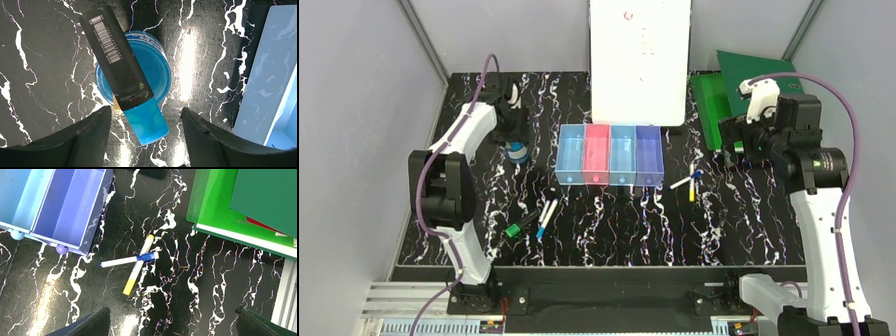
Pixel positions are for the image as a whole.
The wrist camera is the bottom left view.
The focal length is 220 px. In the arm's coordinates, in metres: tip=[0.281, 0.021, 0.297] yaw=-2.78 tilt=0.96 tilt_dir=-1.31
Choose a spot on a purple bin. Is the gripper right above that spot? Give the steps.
Purple bin: pixel (75, 194)
Where the gripper would land: (152, 305)
Gap right in the picture: about -0.145 m
Gap up in the picture: about 0.208 m
Picture right, in the arm's axes = (cos(yaw), sin(yaw)) = (cos(-2.78), sin(-2.78)) = (-0.935, -0.354)
Picture up, in the arm's axes = (-sin(yaw), cos(yaw)) = (0.354, -0.935)
Move = gap right * picture right + gap up * picture up = -0.145 * (-0.935, -0.354) + 0.208 * (0.354, -0.935) = (0.209, -0.143) m
Target = tip + move = (0.281, 0.021) + (0.209, -0.143) = (0.490, -0.122) m
Distance to move = sqrt(0.209^2 + (-0.143)^2) = 0.253 m
Lined up (within 0.02 m)? 0.253 >= 0.02, so no
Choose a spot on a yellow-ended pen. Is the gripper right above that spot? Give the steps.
Yellow-ended pen: pixel (138, 263)
Where the gripper would land: (152, 305)
Gap right in the picture: about -0.027 m
Gap up in the picture: about 0.080 m
Picture right, in the arm's axes = (cos(yaw), sin(yaw)) = (cos(-2.78), sin(-2.78)) = (-0.935, -0.354)
Picture up, in the arm's axes = (-sin(yaw), cos(yaw)) = (0.354, -0.935)
Move = gap right * picture right + gap up * picture up = -0.027 * (-0.935, -0.354) + 0.080 * (0.354, -0.935) = (0.054, -0.065) m
Target = tip + move = (0.281, 0.021) + (0.054, -0.065) = (0.335, -0.044) m
Distance to move = sqrt(0.054^2 + (-0.065)^2) = 0.085 m
Lined up (within 0.02 m)? 0.085 >= 0.02, so no
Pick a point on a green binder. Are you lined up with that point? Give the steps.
Green binder: pixel (217, 194)
Where the gripper would land: (152, 305)
Gap right in the picture: about 0.133 m
Gap up in the picture: about 0.222 m
Picture right, in the arm's axes = (cos(yaw), sin(yaw)) = (cos(-2.78), sin(-2.78)) = (-0.935, -0.354)
Picture up, in the arm's axes = (-sin(yaw), cos(yaw)) = (0.354, -0.935)
Move = gap right * picture right + gap up * picture up = 0.133 * (-0.935, -0.354) + 0.222 * (0.354, -0.935) = (-0.046, -0.255) m
Target = tip + move = (0.281, 0.021) + (-0.046, -0.255) = (0.235, -0.234) m
Distance to move = sqrt((-0.046)^2 + (-0.255)^2) = 0.259 m
Lined up (within 0.02 m)? 0.259 >= 0.02, so no
